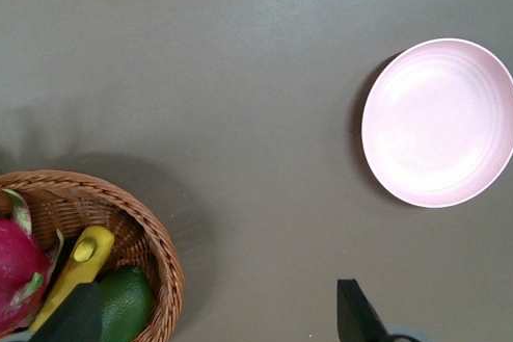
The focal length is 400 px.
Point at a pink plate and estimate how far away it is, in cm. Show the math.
Pixel: (442, 107)
Edge pixels: (381, 182), (501, 62)
Apparent span = sqrt((501 - 381)**2 + (182 - 62)**2) = 170 px
Actual span ~ 19.7 cm
Depth = focal length * actual span / apparent span = 400 * 19.7 / 170 = 46.4 cm
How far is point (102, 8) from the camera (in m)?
0.421
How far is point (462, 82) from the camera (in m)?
0.473
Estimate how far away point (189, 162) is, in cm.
45.6
